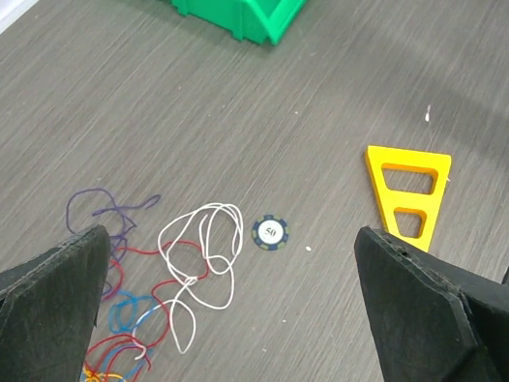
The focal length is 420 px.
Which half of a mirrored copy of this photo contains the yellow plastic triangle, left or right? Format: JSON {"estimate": "left"}
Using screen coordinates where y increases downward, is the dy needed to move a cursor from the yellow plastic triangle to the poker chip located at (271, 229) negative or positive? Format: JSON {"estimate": "positive"}
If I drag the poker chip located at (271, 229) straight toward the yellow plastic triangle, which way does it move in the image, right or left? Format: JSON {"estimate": "right"}
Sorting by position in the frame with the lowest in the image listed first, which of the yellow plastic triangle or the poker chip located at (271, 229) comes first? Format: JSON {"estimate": "the poker chip"}
